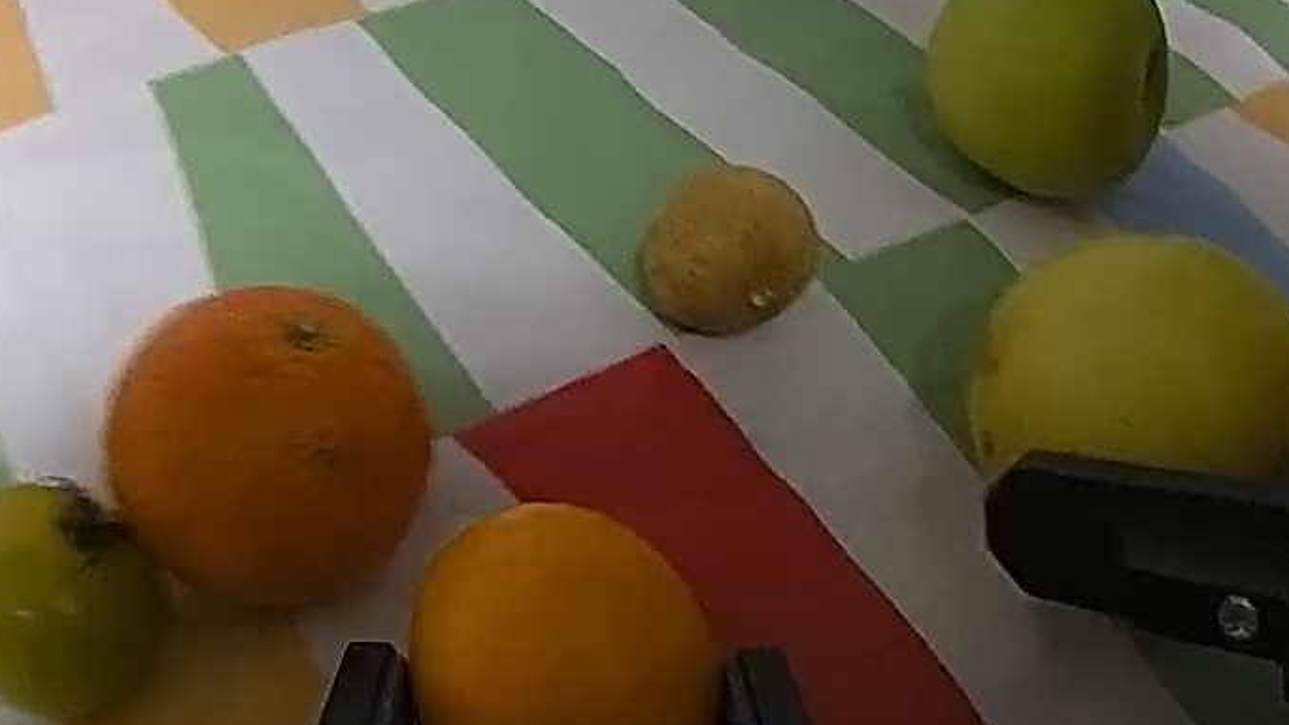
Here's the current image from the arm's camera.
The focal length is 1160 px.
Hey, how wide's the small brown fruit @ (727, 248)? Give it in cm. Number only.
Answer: 2.5
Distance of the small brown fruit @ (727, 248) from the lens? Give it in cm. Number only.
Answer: 17.2
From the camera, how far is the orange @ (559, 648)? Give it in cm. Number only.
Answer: 11.0
